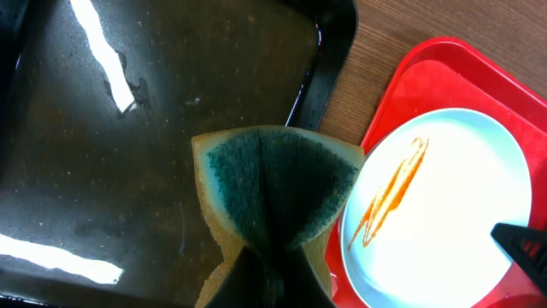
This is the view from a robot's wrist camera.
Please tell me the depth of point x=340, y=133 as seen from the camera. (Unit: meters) 0.219 meters.
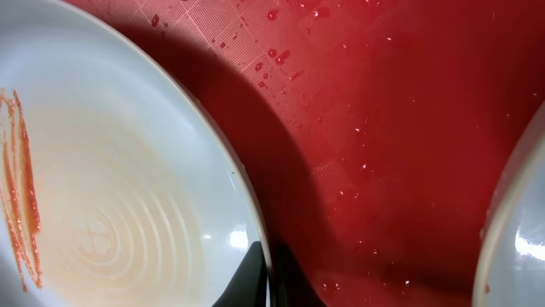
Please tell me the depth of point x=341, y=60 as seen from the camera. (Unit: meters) 0.076 meters.
